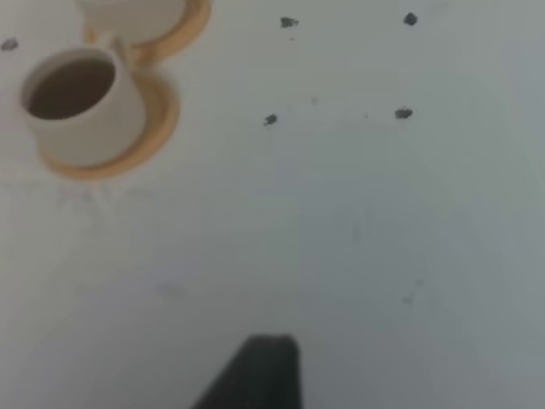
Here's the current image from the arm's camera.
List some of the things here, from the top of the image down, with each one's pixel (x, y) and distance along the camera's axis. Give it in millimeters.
1. round wooden coaster: [159, 97]; 509 mm
2. white cup: [83, 106]; 488 mm

